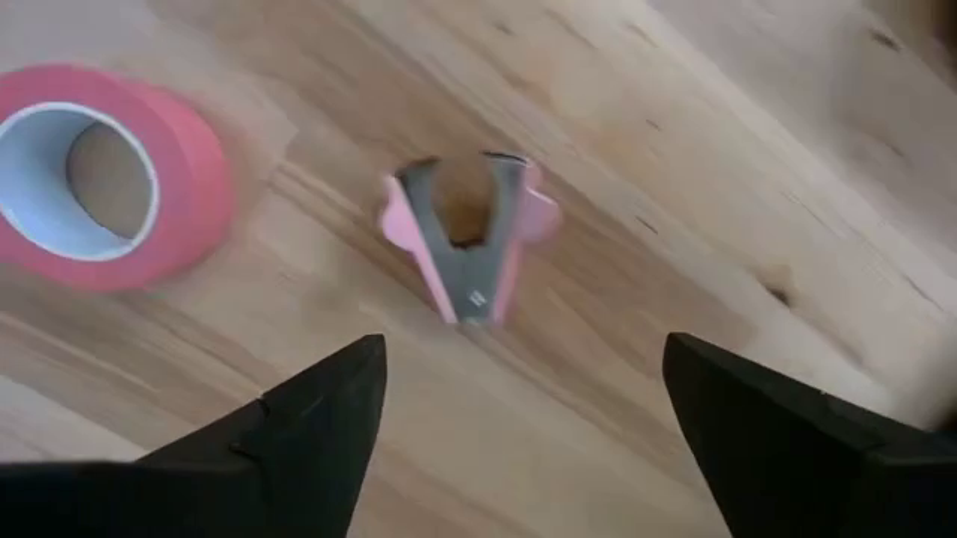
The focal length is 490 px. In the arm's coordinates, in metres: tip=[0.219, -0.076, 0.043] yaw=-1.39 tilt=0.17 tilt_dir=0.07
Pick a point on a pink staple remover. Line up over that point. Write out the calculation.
Pink staple remover: pixel (470, 274)
Spot straight below the gripper: (515, 290)
Error right in the image: about -0.016 m
Error up in the image: about 0.008 m
Image right, in the arm's axes = (cos(yaw), sin(yaw)) = (cos(-1.39), sin(-1.39)) = (0.180, -0.984)
Image up, in the arm's axes = (-sin(yaw), cos(yaw)) = (0.984, 0.180)
Move = error right * image right + error up * image up = -0.016 * (0.180, -0.984) + 0.008 * (0.984, 0.180) = (0.005, 0.017) m
New position = tip + move = (0.219, -0.076) + (0.005, 0.017) = (0.224, -0.059) m
Length of the move = sqrt(0.005^2 + 0.017^2) = 0.018 m
Lined up before moving (within 0.02 m)? 0.018 < 0.02, so yes
